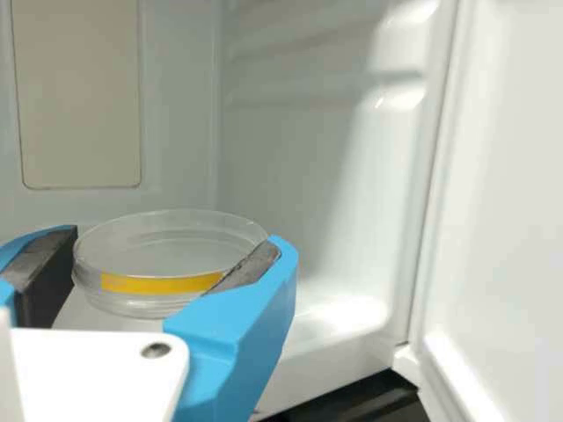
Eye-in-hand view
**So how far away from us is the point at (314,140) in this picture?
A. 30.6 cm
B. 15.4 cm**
A

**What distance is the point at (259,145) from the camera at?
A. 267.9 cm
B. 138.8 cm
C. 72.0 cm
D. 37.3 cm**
D

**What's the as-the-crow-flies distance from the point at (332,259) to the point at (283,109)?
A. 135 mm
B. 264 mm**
A

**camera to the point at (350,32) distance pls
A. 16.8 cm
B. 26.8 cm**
B

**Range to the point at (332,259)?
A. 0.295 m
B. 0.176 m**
A

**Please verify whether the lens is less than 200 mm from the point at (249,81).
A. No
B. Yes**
A

